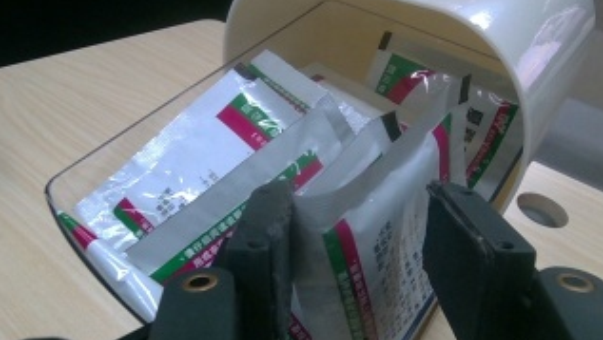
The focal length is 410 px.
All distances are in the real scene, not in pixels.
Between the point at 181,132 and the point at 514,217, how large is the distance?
1.080ft

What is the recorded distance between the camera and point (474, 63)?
0.599ft

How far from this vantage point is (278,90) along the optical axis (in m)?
0.170

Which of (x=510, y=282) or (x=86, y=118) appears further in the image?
(x=86, y=118)

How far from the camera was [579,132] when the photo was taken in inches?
71.10

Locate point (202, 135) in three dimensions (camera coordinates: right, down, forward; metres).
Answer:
(-0.036, -0.012, 0.154)

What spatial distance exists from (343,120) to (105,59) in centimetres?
46.7

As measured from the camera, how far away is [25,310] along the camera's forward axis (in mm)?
254

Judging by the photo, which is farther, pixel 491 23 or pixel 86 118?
pixel 86 118

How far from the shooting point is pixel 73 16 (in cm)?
90.8

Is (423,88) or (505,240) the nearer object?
(505,240)

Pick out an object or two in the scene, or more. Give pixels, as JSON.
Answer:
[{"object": "sachet", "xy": [368, 242]}]

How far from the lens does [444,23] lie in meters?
0.186

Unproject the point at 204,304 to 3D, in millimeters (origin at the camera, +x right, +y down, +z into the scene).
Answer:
(-14, 20, 60)

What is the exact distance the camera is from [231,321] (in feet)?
0.187

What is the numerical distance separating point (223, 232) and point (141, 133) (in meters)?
0.061

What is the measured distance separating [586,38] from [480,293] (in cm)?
19.4

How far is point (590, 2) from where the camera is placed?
0.669 feet
